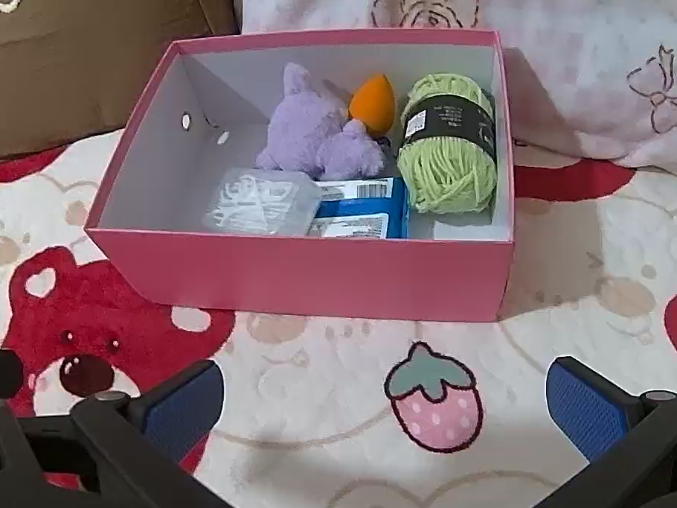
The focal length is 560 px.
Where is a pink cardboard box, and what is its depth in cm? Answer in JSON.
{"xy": [199, 122], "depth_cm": 50.3}
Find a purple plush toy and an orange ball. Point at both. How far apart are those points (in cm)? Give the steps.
Purple plush toy: at (314, 139), depth ~ 43.2 cm
Orange ball: at (372, 102), depth ~ 44.4 cm
Gap across the image ~ 5.6 cm
Depth gap = 44.4 - 43.2 = 1.2 cm
Distance = sqrt(gap across the image**2 + depth gap**2) = sqrt(5.6**2 + 1.2**2) = 5.7 cm
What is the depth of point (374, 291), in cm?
36.2
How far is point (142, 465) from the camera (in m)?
0.067
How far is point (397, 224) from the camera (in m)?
0.406
